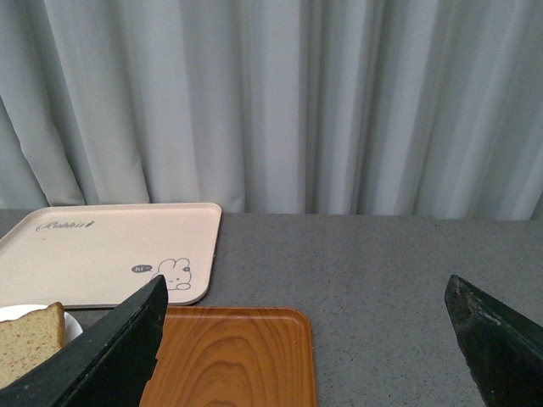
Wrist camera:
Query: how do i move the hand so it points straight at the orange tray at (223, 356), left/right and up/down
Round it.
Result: left 7 centimeters, then down 28 centimeters
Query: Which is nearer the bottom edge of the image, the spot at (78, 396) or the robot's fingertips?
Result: the spot at (78, 396)
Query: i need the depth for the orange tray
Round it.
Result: around 40 centimeters
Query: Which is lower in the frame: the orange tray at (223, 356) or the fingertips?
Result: the orange tray at (223, 356)
